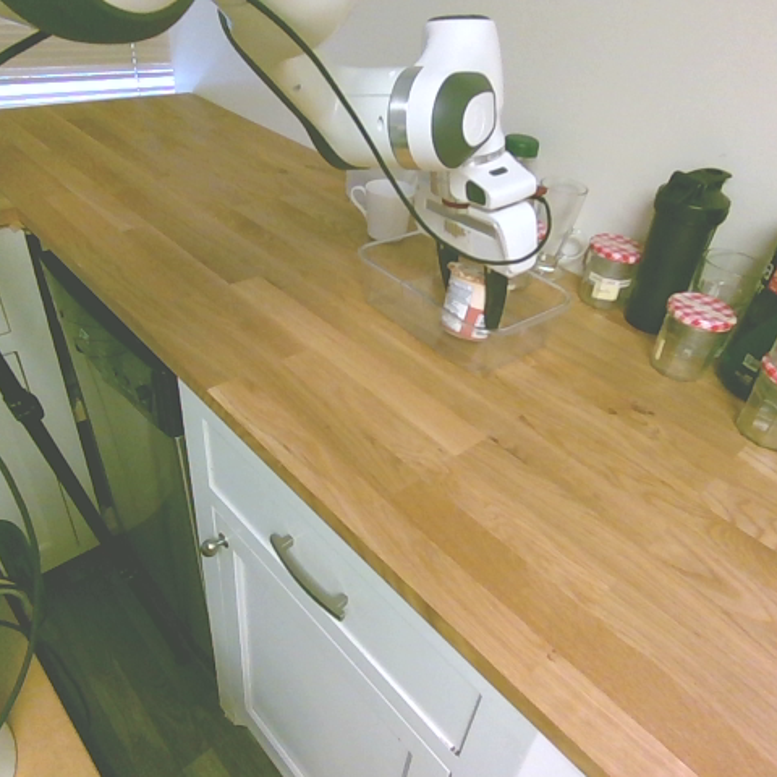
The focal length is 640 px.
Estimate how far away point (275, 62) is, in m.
0.50
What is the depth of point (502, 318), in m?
0.80
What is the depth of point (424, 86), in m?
0.57
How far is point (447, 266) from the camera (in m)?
0.83
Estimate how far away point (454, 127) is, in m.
0.58
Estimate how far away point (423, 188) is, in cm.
79.4
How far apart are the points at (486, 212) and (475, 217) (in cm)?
4.3
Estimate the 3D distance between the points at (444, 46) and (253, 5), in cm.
25.7
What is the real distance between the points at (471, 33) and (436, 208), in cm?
21.7
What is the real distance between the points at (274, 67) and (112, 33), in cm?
26.9
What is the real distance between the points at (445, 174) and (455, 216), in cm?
7.3
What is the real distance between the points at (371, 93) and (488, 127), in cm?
11.6
